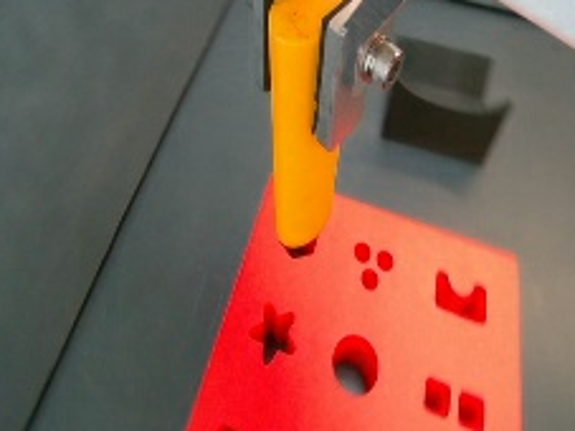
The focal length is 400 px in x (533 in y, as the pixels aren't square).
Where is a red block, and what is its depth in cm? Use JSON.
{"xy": [381, 361], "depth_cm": 30.4}
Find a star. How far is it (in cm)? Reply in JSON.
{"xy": [274, 335], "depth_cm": 34.4}
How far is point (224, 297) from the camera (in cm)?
38.1
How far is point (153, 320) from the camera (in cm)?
37.1
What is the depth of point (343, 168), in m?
0.452
